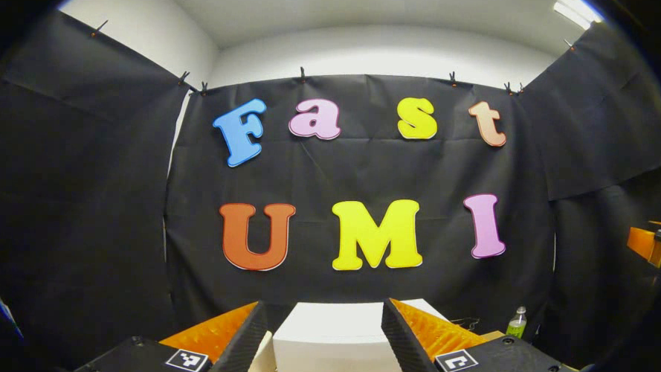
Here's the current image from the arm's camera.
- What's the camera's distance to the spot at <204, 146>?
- Roughly 1018mm
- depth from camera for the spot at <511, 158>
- Roughly 891mm
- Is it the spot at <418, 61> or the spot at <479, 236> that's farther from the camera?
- The spot at <418, 61>
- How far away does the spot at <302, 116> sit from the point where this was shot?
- Roughly 1035mm
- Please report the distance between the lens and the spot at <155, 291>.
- Roughly 740mm
